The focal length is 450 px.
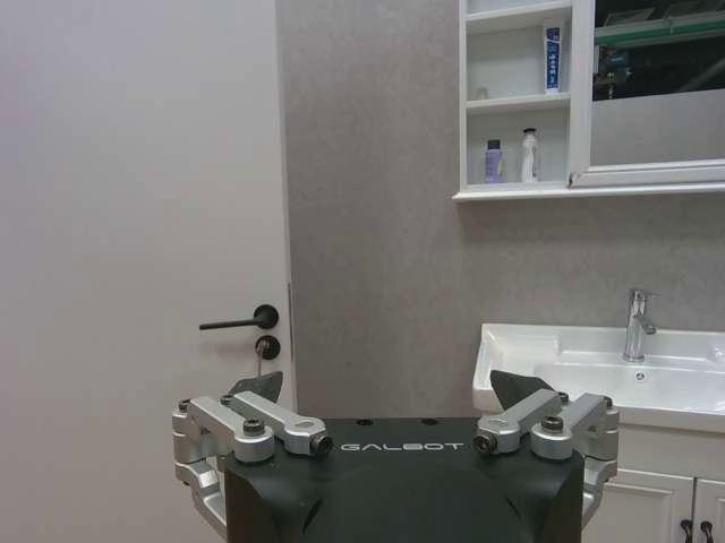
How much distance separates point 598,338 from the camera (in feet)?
3.705

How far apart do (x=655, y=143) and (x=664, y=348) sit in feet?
1.630

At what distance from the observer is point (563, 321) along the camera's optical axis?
1.162 metres

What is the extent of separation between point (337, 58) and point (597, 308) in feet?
3.052

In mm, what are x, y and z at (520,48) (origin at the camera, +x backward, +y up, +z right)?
(-1044, 542, 368)

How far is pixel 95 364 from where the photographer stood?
2.652 ft

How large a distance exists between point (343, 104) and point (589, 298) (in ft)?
2.654

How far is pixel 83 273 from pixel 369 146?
721 mm

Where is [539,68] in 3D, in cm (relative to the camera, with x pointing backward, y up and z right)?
(-104.2, 49.3, 41.2)

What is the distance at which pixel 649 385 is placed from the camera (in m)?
1.015

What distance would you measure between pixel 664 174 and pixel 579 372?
19.35 inches

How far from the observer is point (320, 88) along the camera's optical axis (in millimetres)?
1173

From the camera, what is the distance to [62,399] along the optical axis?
0.829 m

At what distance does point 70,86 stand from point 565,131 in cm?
101.4

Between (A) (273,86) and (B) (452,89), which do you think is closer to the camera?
(A) (273,86)

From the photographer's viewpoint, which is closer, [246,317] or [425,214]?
[246,317]

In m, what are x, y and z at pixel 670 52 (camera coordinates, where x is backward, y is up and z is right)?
(-0.992, 0.506, 0.687)

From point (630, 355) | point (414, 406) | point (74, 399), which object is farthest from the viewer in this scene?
point (414, 406)

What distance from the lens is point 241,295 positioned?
2.470ft

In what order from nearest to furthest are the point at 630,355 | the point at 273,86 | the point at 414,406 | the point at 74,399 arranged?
the point at 273,86 < the point at 74,399 < the point at 630,355 < the point at 414,406

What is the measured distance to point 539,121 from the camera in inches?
41.60

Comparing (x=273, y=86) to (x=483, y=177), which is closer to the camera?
(x=273, y=86)

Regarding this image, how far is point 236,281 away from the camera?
751 mm
